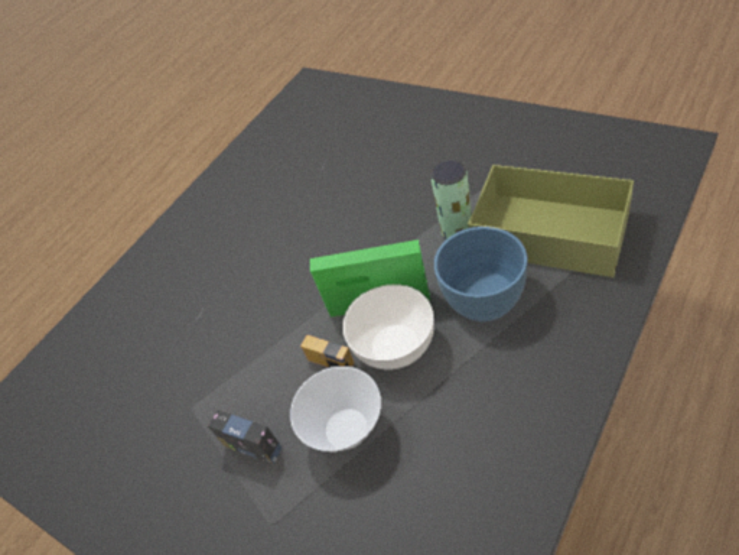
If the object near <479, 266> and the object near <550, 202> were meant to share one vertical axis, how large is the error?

About 6.3 inches.

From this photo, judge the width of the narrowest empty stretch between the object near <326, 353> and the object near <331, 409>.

About 1.3 inches.

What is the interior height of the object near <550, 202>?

About 2.6 inches.

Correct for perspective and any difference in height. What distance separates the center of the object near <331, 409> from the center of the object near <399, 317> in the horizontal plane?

About 5.6 inches.

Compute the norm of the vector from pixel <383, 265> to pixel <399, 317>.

About 3.6 inches.

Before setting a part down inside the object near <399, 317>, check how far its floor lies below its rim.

About 2.3 inches.

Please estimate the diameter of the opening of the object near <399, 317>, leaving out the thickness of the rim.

About 4.9 inches.

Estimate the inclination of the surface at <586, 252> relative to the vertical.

About 0°.

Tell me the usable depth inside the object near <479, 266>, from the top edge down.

About 3.1 inches.

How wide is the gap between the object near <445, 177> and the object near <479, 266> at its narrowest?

About 2.0 inches.

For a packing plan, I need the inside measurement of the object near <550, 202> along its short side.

About 5.1 inches.

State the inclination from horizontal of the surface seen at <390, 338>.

About 0°.

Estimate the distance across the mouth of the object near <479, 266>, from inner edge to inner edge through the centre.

About 4.8 inches.

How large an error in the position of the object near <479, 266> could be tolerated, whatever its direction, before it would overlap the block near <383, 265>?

About 0.6 inches.

